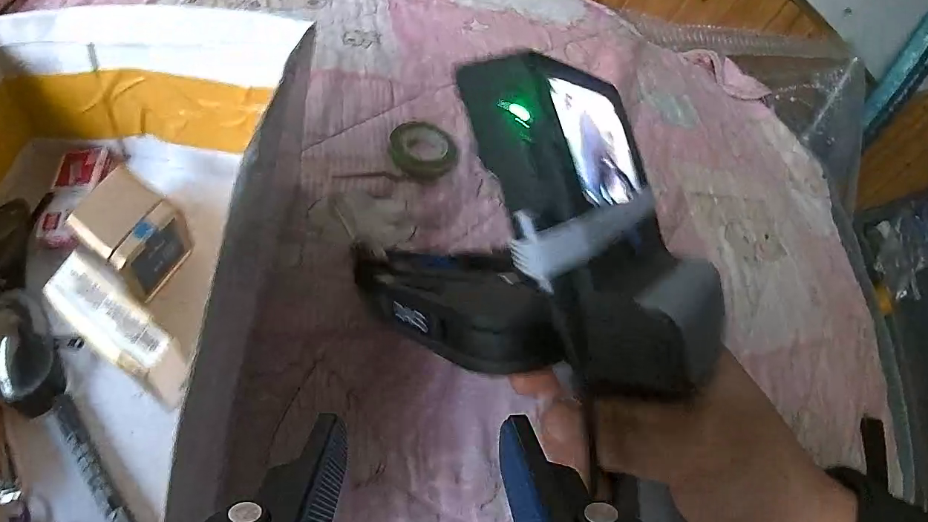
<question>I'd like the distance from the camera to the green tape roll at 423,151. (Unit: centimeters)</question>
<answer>31.3</answer>
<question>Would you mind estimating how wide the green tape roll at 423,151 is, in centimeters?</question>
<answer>5.1</answer>
